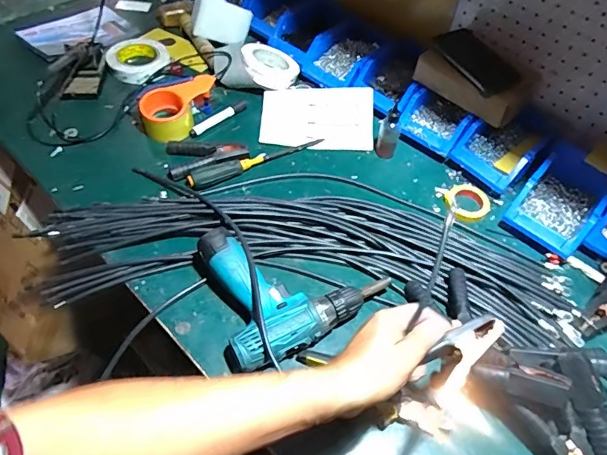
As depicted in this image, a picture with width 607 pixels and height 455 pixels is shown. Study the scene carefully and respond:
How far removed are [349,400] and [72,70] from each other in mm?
777

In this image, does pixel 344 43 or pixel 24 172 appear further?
pixel 344 43

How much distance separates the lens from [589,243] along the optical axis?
0.694 metres

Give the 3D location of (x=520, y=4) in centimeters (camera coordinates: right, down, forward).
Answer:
(37.1, -38.0, 74.8)

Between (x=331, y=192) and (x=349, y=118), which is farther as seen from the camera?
(x=349, y=118)

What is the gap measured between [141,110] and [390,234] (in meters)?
0.476

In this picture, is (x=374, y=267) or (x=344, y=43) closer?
(x=374, y=267)

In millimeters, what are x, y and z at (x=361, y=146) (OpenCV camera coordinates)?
(109, -150, 827)

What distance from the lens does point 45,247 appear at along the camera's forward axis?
0.824m

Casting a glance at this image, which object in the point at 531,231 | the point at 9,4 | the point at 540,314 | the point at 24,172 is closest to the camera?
the point at 540,314

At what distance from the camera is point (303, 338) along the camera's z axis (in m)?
0.564

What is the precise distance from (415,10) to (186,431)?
3.687 ft

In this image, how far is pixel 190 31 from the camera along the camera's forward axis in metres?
0.957

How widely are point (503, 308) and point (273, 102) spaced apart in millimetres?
554

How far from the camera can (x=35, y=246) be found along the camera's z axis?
0.834 metres

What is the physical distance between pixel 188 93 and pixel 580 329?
73.2 cm

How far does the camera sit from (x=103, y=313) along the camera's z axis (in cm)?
88.4

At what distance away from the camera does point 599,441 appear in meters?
0.488

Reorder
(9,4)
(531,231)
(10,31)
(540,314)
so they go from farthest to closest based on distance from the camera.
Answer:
(9,4)
(10,31)
(531,231)
(540,314)

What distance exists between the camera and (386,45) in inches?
36.77

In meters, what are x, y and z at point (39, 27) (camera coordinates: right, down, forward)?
(-0.548, -0.417, 0.942)

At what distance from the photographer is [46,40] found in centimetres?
93.3

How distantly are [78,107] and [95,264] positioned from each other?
0.361 meters
